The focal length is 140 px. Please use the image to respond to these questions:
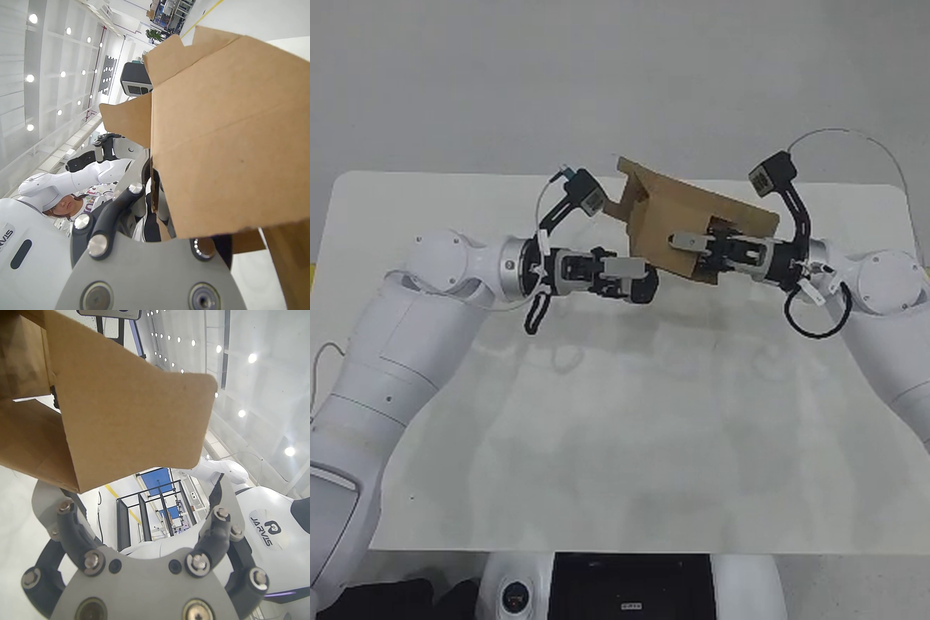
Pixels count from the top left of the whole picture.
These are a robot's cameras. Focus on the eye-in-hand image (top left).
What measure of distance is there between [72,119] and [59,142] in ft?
3.679

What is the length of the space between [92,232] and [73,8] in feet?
19.340

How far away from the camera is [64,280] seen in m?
0.363

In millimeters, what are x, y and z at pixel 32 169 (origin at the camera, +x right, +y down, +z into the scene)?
(-4242, 522, 4794)

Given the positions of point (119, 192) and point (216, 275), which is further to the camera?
point (119, 192)

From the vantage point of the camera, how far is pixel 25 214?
0.387 meters

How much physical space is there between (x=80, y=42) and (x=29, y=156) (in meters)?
4.285

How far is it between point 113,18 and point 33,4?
311.8 centimetres

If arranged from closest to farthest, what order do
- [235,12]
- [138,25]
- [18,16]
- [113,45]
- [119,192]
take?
[119,192]
[235,12]
[18,16]
[138,25]
[113,45]

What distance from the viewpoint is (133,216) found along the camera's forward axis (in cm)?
8.1

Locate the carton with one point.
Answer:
(239, 146)

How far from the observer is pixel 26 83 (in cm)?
372.9

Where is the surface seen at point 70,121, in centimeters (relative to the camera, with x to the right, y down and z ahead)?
(-364.2, -148.5, 598.0)

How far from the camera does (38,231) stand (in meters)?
0.381

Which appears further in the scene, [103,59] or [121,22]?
[103,59]

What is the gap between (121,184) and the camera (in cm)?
9.3

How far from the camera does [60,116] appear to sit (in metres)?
5.391

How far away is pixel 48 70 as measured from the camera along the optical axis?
13.147 feet
